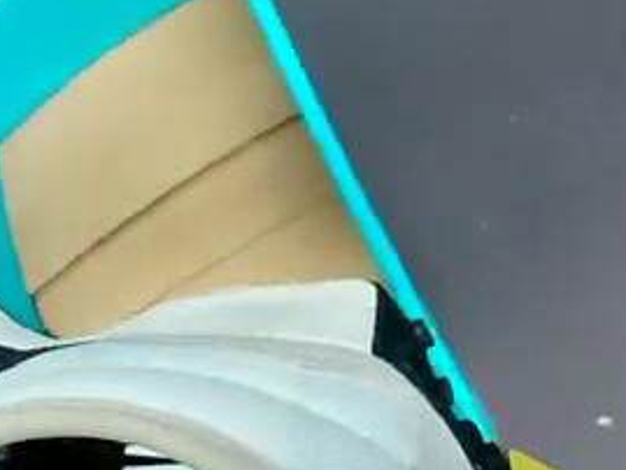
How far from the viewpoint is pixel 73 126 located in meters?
0.382

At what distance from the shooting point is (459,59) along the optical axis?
337mm

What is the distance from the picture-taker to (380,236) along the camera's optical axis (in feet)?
0.659

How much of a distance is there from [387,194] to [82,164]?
253 mm

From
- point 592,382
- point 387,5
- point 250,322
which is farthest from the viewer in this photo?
point 387,5

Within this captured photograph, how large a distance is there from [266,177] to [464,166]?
140 mm

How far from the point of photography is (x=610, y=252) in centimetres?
31.2

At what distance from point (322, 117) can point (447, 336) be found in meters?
0.194

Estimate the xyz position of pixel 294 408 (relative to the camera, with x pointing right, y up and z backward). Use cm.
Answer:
(-0.4, -2.7, -7.4)

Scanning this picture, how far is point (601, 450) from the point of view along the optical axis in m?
0.306

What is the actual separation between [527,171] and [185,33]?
11.38 inches

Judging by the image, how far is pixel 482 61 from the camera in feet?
1.097

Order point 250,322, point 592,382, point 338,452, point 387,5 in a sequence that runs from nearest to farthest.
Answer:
point 338,452
point 250,322
point 592,382
point 387,5

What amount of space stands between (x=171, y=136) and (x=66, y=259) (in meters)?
0.135

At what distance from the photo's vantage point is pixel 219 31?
0.364 m

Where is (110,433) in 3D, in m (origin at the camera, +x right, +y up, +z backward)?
(-0.039, -0.033, -0.078)

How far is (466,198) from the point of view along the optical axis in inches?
13.06

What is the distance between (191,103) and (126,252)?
12.1 centimetres

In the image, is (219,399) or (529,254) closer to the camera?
(219,399)

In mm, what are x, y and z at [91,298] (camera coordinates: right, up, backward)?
(-184, -47, -373)

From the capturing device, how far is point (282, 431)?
0.070 meters

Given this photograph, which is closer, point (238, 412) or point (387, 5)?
point (238, 412)
